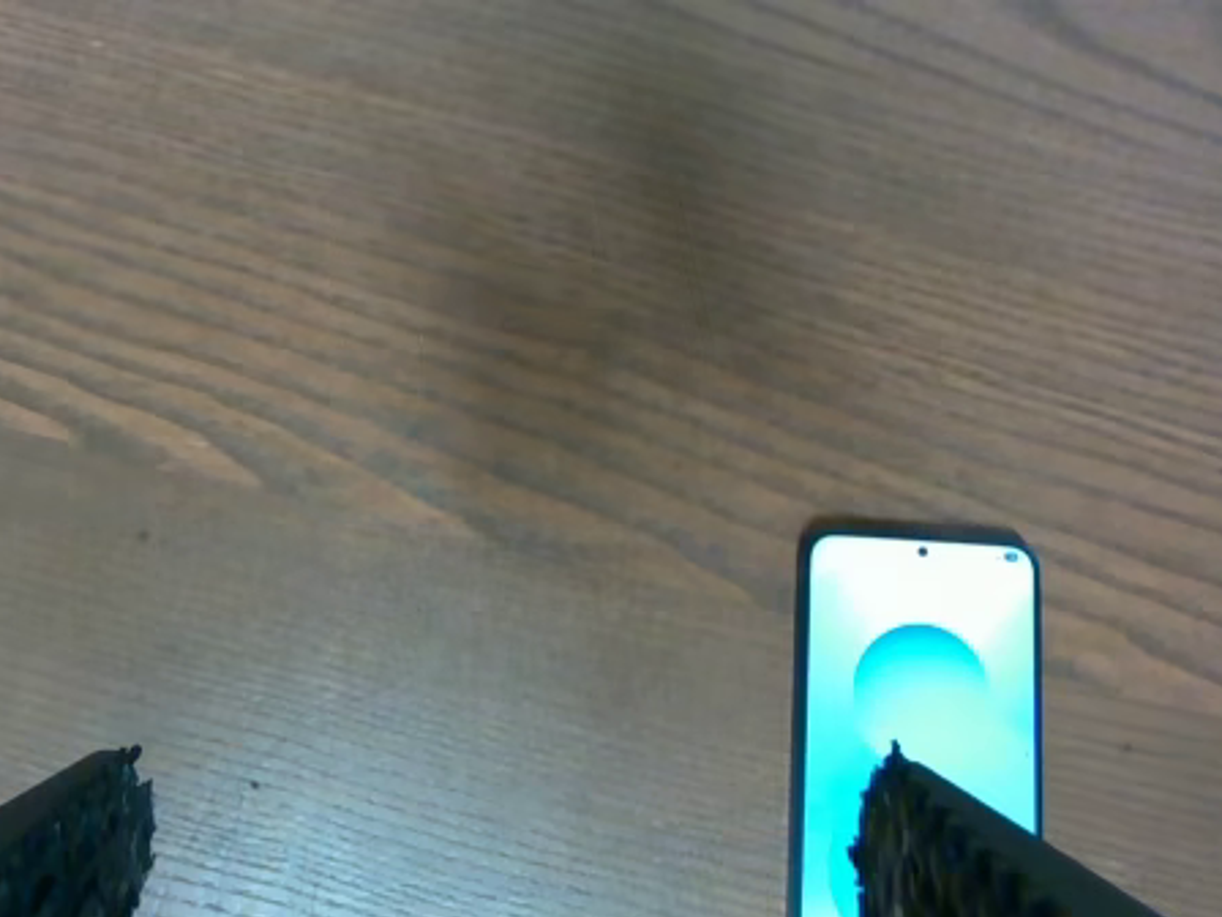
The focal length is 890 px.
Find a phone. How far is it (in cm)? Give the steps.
Position in the image: (920, 590)
Opposite edges: (791, 749), (1040, 755)
Apparent span = sqrt((1040 - 791)**2 + (755 - 749)**2) = 249 px
True span ~ 7.8 cm
Distance from the camera = focal length * true span / apparent span = 890 * 7.8 / 249 = 27.9 cm
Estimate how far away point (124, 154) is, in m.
0.304
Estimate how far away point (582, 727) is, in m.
0.280
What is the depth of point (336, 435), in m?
0.291
